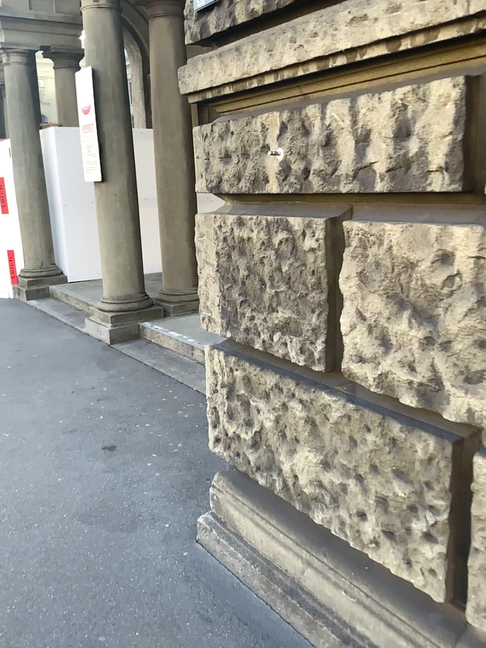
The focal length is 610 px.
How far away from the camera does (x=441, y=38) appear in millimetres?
1294

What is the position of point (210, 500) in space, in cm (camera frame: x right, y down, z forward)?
(-13, 73, 254)

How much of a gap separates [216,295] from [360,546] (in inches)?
38.9

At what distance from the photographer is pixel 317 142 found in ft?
5.52

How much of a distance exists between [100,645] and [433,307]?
5.07 ft

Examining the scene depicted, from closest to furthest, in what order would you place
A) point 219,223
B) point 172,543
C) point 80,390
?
point 219,223 → point 172,543 → point 80,390

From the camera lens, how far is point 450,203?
1424 millimetres

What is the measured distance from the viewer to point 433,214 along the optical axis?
147 cm

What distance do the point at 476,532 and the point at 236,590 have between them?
3.62 feet

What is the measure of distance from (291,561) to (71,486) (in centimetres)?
147

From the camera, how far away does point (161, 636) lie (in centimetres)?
205

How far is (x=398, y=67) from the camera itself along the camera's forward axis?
146 centimetres

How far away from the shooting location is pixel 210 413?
2.38 m

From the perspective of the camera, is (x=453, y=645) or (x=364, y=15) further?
(x=453, y=645)

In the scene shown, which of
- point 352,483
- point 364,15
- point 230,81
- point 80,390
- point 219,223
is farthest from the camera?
point 80,390

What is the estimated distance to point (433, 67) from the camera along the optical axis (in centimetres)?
138

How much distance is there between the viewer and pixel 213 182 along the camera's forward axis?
84.9 inches

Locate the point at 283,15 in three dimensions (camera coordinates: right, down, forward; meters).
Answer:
(0.12, -0.89, 1.77)

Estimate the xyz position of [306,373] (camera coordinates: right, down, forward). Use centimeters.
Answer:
(20, 15, 190)

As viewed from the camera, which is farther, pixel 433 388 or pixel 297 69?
pixel 297 69

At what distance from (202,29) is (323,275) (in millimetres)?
970

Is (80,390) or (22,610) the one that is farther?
(80,390)

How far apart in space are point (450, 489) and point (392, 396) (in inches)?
10.3
